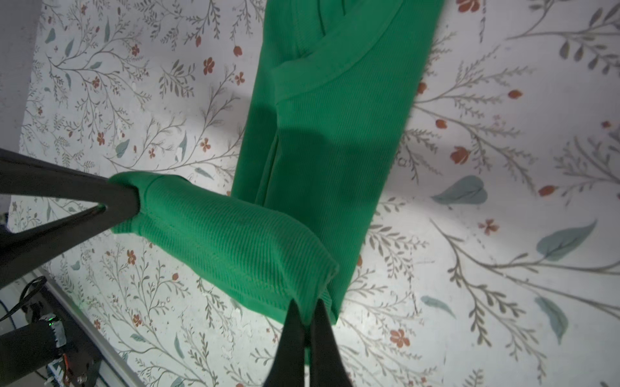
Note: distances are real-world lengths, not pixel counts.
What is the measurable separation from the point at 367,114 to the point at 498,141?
0.288ft

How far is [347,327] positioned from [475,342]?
9.1cm

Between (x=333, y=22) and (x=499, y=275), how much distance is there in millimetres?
210

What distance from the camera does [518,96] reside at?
14.1cm

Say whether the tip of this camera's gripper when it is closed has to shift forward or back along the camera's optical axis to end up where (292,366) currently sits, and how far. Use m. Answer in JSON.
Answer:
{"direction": "back", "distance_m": 0.034}

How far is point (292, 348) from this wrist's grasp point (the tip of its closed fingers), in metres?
0.03

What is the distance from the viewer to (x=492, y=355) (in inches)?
5.85

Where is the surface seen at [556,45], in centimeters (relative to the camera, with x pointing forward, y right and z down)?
(13.4, 15.5, -8.3)

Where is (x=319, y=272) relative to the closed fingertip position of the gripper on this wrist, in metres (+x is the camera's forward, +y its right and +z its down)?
(-0.008, 0.006, -0.019)

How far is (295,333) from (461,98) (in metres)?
0.17

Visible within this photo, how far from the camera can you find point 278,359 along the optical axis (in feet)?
0.20

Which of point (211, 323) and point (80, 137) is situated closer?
point (211, 323)

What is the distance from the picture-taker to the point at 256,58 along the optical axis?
211 millimetres

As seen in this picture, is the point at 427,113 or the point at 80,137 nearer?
the point at 427,113

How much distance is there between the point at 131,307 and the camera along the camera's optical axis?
11.31 inches

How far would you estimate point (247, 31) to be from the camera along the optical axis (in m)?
0.21

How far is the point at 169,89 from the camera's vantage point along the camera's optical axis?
0.26 m

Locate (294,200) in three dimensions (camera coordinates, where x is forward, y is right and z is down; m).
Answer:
(0.177, -0.012, 0.009)

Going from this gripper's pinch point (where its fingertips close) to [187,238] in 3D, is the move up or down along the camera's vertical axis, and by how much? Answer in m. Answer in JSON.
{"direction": "up", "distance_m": 0.025}

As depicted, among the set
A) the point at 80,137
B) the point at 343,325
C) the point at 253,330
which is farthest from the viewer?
the point at 80,137

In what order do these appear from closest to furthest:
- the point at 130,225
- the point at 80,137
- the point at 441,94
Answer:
the point at 130,225, the point at 441,94, the point at 80,137

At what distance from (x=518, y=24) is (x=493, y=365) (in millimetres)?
214

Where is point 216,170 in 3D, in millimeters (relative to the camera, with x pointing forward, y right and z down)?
(232, -98, -18)

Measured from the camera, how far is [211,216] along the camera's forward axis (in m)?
0.11

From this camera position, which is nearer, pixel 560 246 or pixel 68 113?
pixel 560 246

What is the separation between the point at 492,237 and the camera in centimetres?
14.7

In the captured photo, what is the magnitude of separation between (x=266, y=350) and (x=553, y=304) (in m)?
0.23
